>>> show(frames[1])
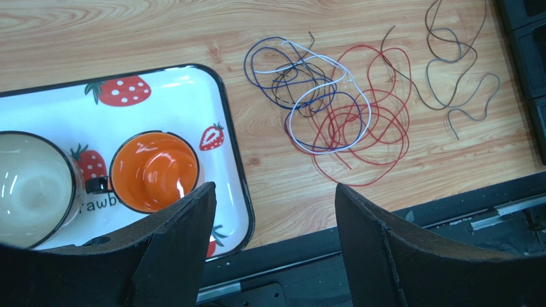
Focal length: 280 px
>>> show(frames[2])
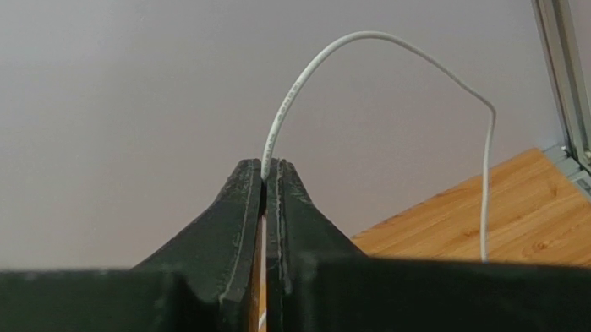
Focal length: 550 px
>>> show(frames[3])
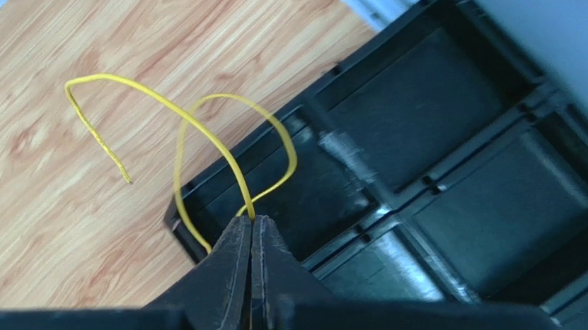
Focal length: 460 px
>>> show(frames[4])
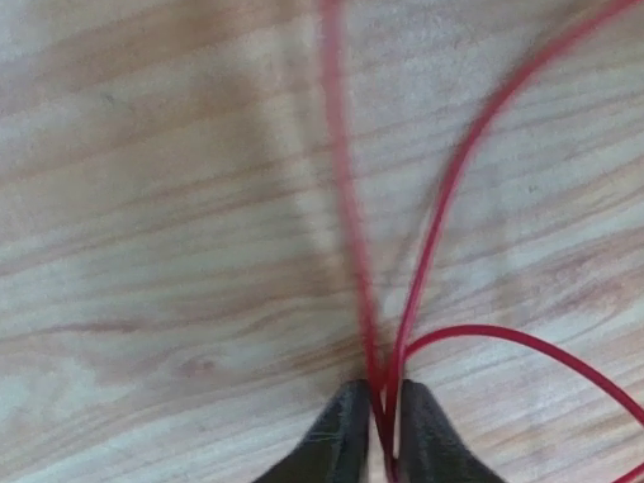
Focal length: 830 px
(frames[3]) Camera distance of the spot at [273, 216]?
0.448 metres
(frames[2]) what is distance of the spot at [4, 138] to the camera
0.631 metres
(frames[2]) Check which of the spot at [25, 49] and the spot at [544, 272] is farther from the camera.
the spot at [25, 49]
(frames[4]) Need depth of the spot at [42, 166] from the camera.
0.120 metres
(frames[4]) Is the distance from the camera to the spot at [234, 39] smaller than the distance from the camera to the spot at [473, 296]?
yes
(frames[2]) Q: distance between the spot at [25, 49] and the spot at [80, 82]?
0.069 metres
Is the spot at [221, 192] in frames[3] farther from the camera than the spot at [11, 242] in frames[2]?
no
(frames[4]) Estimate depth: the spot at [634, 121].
0.132 metres
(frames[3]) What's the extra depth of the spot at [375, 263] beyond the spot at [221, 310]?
0.359 metres
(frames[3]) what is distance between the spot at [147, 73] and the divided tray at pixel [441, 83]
0.299 metres
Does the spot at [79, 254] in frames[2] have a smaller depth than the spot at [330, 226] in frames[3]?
no
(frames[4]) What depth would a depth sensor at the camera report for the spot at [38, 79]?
0.114 metres
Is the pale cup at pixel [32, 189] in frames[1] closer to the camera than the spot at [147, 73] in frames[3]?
yes
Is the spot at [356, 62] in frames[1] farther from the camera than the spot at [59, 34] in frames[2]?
no
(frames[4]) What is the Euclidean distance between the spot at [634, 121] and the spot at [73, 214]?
0.089 metres
